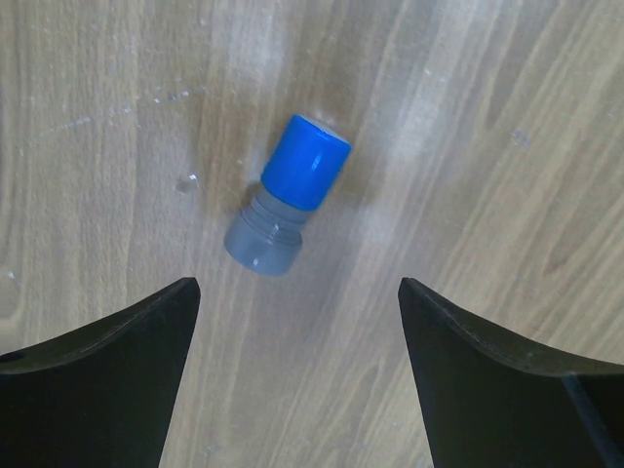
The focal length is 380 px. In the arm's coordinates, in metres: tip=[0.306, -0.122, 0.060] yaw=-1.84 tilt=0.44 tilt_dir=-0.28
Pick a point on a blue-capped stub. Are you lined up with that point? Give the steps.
Blue-capped stub: pixel (302, 170)
Spot straight below the gripper: (300, 258)
Gap right in the picture: about 0.003 m
Gap up in the picture: about 0.042 m
Picture right, in the arm's axes = (cos(yaw), sin(yaw)) = (cos(-1.84), sin(-1.84)) = (-0.266, -0.964)
Picture up, in the arm's axes = (-sin(yaw), cos(yaw)) = (0.964, -0.266)
Move = gap right * picture right + gap up * picture up = 0.003 * (-0.266, -0.964) + 0.042 * (0.964, -0.266) = (0.040, -0.014) m
Goal = tip + move = (0.306, -0.122) + (0.040, -0.014) = (0.346, -0.136) m
Distance to move = sqrt(0.040^2 + (-0.014)^2) = 0.042 m
Lined up (within 0.02 m)? 0.042 >= 0.02, so no
